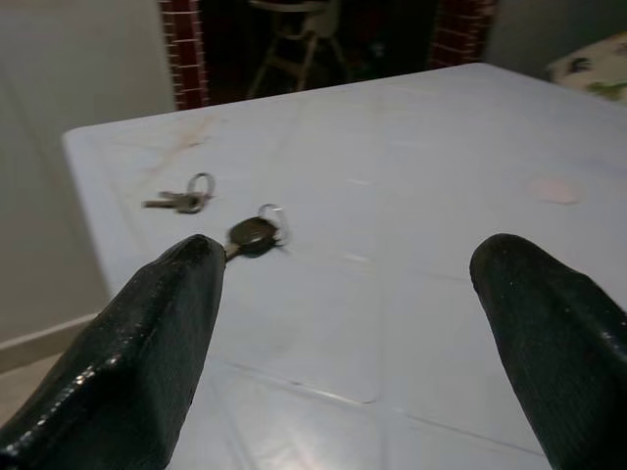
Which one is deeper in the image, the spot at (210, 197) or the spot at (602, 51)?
spot at (602, 51)
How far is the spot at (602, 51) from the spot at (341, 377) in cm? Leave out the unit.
122.5
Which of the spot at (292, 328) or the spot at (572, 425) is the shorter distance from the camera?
spot at (572, 425)
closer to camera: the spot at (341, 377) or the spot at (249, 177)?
spot at (341, 377)
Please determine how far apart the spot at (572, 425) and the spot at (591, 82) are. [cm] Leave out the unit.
121.0
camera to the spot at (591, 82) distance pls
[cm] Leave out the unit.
99.1
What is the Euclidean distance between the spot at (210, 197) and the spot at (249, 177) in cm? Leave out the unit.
4.8
